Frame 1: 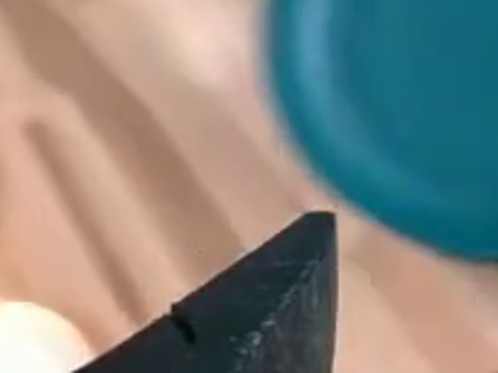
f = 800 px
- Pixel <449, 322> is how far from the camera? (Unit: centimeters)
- 43.2 cm
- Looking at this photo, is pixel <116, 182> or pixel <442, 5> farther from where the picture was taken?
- pixel <116, 182>
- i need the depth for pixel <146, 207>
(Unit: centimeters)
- 55.4 cm
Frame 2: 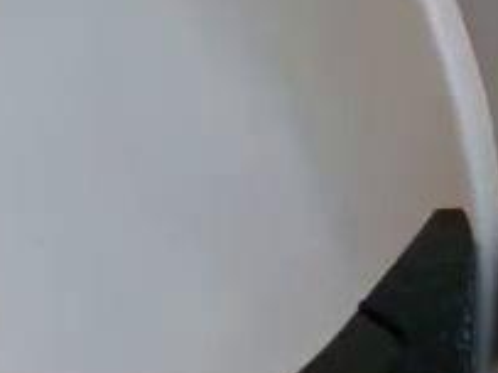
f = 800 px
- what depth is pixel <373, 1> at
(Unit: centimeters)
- 11.2 cm
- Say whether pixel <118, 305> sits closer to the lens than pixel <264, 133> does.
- no
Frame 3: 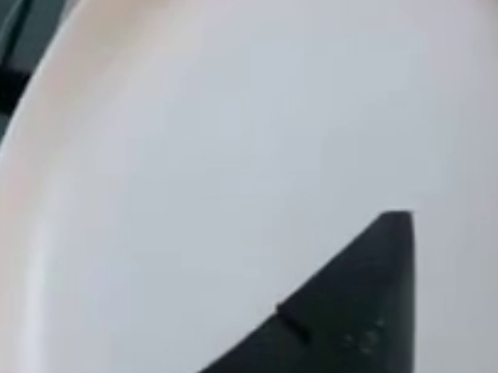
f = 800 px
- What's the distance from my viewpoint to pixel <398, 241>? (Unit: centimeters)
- 9.2 cm
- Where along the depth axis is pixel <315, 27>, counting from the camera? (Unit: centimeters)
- 22.3 cm
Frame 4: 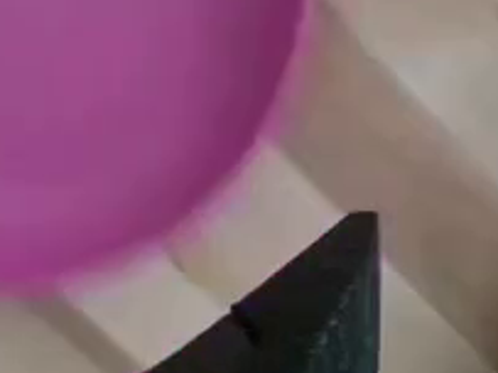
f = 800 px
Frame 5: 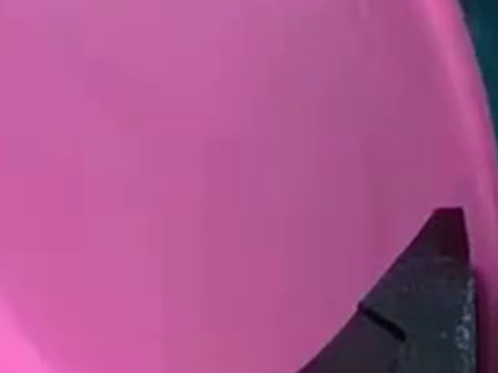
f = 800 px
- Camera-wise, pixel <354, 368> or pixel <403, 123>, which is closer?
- pixel <354, 368>
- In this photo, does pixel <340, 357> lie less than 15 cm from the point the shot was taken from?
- yes
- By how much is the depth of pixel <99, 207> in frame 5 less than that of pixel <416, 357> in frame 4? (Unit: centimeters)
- 10.5 cm
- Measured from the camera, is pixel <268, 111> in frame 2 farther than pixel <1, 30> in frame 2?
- no
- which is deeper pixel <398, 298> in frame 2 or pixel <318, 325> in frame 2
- pixel <318, 325> in frame 2
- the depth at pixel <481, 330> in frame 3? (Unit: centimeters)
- 17.1 cm
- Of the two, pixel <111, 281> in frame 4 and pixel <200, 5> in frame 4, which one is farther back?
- pixel <111, 281> in frame 4
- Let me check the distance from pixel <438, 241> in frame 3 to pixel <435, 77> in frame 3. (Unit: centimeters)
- 4.1 cm
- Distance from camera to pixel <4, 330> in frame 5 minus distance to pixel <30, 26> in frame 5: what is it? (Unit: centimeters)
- 3.0 cm
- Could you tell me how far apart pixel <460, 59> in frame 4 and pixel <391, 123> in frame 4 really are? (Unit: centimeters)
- 3.0 cm
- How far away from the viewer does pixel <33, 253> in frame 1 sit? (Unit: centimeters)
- 58.7 cm
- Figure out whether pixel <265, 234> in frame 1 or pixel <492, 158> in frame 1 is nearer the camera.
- pixel <492, 158> in frame 1
